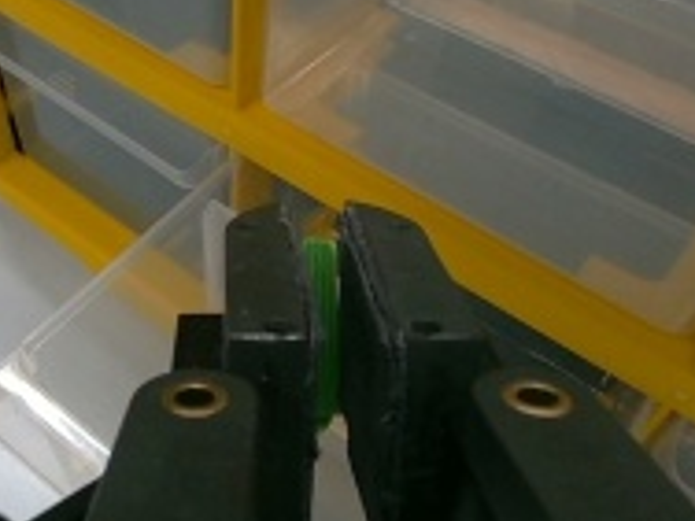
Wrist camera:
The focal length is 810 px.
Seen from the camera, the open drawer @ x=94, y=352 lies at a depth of 18.9 centimeters.
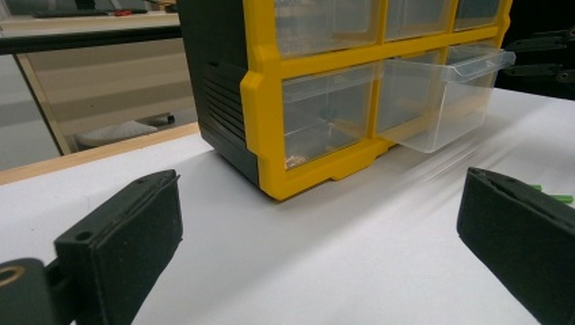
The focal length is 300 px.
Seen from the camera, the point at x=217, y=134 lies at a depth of 29.9 centimeters.
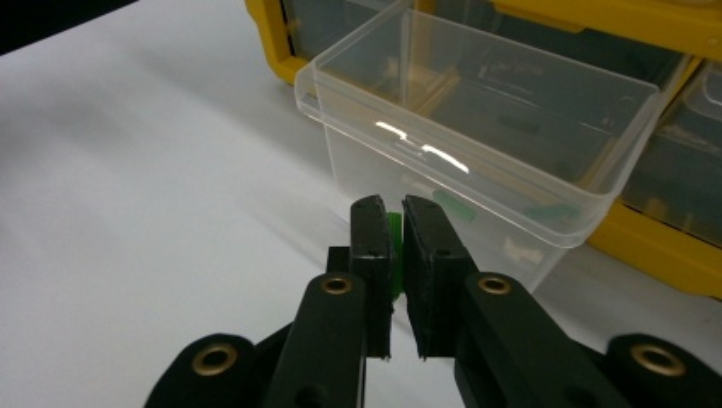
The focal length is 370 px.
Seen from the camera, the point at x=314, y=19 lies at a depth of 25.7 centimeters.
